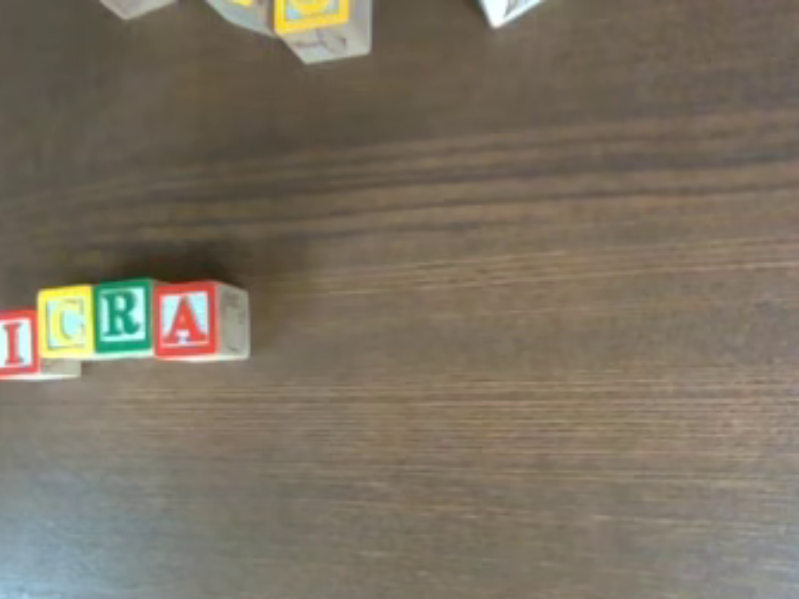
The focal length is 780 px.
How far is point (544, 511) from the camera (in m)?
0.297
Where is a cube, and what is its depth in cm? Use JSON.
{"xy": [199, 306], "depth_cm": 31.5}
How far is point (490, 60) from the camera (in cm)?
30.3
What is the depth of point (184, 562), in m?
0.354
